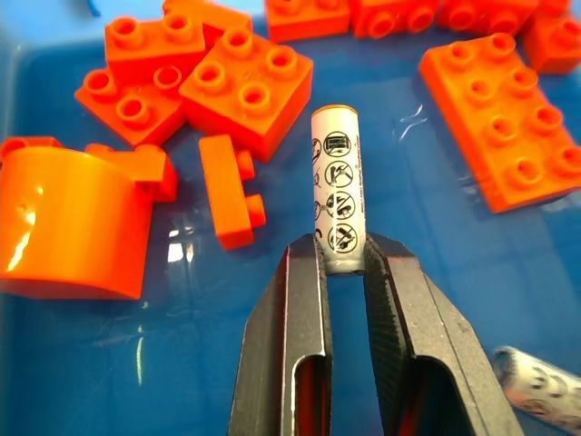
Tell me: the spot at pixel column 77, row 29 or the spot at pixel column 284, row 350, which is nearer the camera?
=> The spot at pixel column 284, row 350.
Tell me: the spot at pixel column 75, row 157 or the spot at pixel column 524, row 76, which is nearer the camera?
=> The spot at pixel column 75, row 157.
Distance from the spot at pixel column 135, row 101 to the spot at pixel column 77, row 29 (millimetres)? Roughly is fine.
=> Roughly 44 millimetres.
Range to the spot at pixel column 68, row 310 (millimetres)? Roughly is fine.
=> Roughly 106 millimetres.
